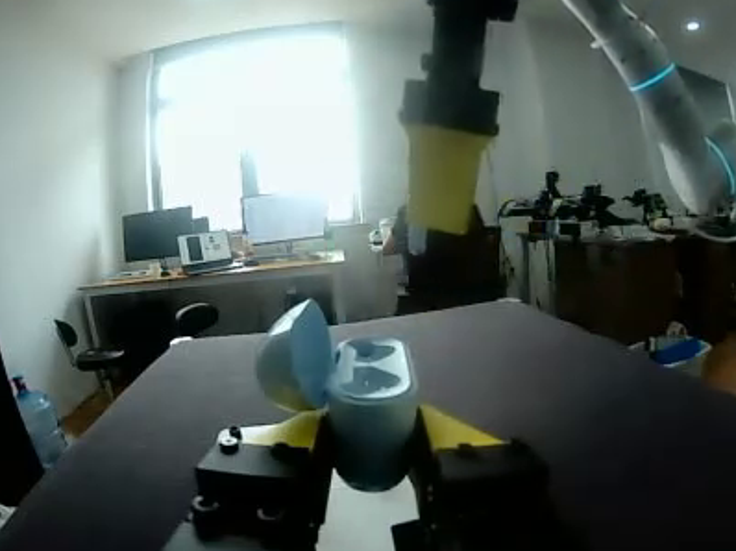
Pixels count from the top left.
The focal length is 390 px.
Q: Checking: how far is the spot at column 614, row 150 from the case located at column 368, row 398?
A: 3.34 metres
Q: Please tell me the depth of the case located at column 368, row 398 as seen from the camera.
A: 0.10 metres
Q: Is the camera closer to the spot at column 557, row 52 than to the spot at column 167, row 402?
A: No
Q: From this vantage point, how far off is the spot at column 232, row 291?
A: 2.54 metres
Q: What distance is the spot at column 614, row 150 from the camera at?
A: 2.57 metres
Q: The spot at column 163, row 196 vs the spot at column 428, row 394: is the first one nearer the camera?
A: No
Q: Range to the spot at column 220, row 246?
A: 2.32 metres
